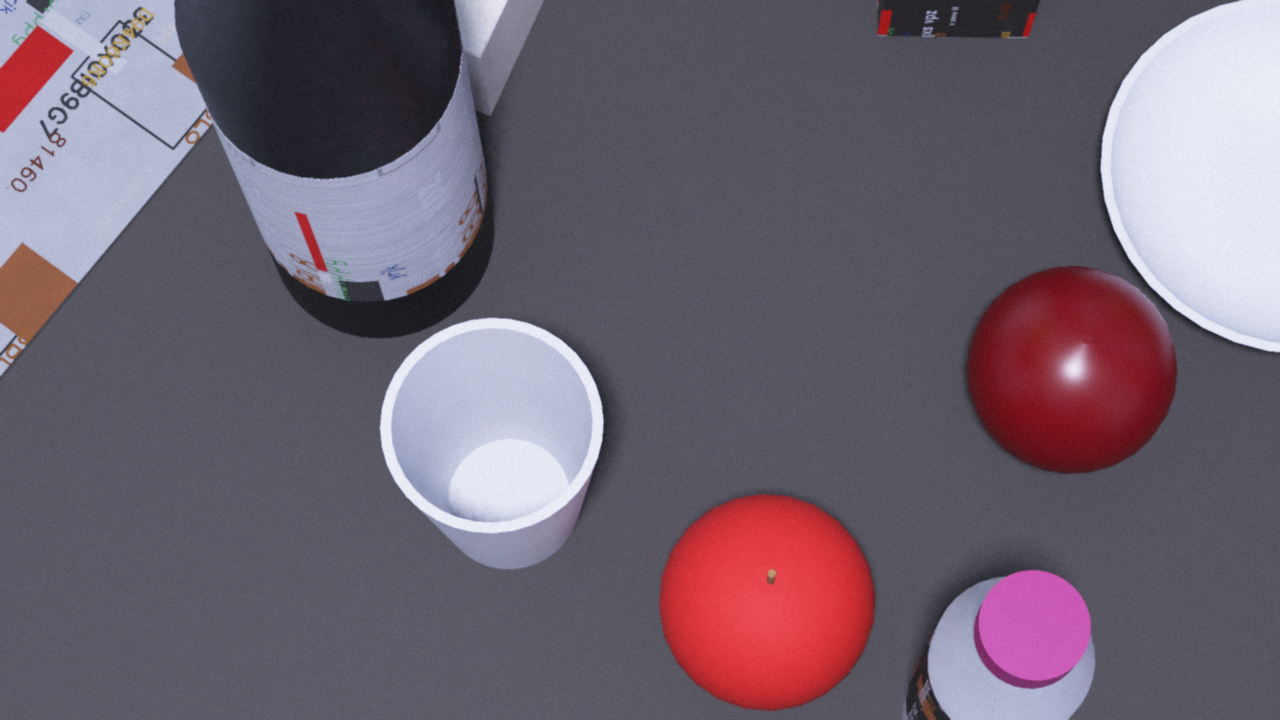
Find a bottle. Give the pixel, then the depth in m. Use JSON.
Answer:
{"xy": [1006, 654], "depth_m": 0.707}

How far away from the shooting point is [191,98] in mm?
1849

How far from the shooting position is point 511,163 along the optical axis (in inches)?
35.71

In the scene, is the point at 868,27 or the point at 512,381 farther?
the point at 868,27

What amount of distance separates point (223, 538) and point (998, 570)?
25.4 centimetres

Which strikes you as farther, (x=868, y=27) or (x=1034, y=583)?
(x=868, y=27)

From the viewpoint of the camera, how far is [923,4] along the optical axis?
89.3 centimetres

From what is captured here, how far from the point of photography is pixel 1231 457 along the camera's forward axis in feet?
2.869

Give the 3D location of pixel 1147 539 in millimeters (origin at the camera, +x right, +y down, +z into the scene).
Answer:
(166, 59, 867)

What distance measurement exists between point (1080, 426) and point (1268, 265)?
0.114 m

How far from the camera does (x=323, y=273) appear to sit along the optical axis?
82.9 cm

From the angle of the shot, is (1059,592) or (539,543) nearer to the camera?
(1059,592)

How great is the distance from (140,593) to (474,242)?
0.158 m

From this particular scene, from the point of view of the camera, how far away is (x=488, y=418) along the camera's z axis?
0.855 m

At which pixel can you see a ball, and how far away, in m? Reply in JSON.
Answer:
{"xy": [1071, 370], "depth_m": 0.816}

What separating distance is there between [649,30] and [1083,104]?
152 millimetres

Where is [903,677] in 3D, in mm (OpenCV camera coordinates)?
(85, 102, 854)

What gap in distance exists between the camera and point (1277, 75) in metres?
0.904

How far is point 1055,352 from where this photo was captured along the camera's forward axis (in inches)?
32.18
